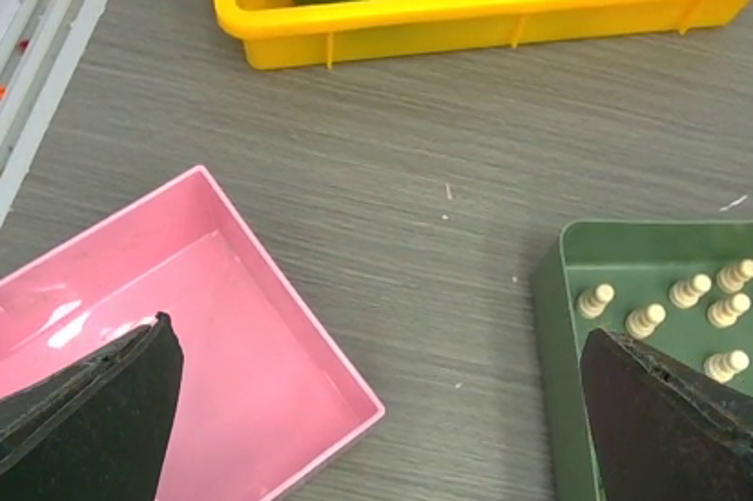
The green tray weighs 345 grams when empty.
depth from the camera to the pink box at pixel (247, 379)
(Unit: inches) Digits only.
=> 14.8
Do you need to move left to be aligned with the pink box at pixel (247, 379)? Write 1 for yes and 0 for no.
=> 1
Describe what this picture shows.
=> Two dark gripper fingers are above a grey wood-grain surface with an empty pink tray, a green tray holding small cream-coloured pegs shaped like pawns, and part of a yellow container.
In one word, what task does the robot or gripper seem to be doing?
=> Sorting
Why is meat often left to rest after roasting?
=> Resting lets the juices settle back into the meat, so less is lost when it is carved.
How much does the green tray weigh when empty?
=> 345 grams
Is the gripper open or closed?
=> It is open
